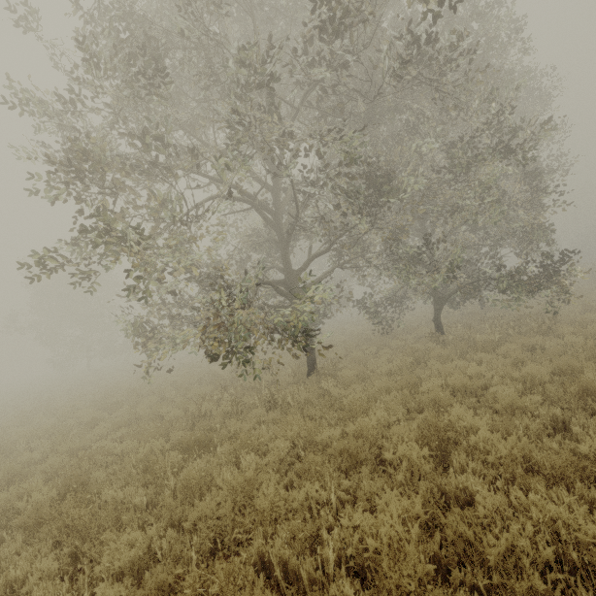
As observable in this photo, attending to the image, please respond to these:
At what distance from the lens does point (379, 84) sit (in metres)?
10.1

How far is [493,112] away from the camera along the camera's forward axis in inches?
321

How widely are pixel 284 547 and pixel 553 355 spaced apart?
26.5ft

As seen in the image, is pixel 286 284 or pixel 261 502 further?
pixel 286 284

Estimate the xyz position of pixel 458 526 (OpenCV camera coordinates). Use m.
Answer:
(1.53, 2.17, 2.92)

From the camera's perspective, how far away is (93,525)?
4.32 m

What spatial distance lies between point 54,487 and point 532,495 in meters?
7.09

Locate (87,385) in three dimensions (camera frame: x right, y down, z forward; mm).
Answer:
(-15152, 6362, 22619)

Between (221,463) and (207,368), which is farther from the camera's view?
(207,368)

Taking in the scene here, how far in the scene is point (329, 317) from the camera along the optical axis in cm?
1546

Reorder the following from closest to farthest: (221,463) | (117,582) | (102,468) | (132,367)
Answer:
(117,582) → (221,463) → (102,468) → (132,367)

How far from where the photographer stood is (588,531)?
2599 millimetres

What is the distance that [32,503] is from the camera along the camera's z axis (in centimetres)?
531

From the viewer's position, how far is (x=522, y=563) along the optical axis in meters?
2.73

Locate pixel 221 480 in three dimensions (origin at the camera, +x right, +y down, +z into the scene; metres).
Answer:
(-1.31, 3.16, 5.38)

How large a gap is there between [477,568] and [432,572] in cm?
52

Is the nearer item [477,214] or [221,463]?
[221,463]

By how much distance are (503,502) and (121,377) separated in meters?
26.6

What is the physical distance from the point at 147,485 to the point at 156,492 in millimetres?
480

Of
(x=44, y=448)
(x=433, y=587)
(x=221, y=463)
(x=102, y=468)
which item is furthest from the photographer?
(x=44, y=448)

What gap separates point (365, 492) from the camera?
13.4 ft

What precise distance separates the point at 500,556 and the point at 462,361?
737cm
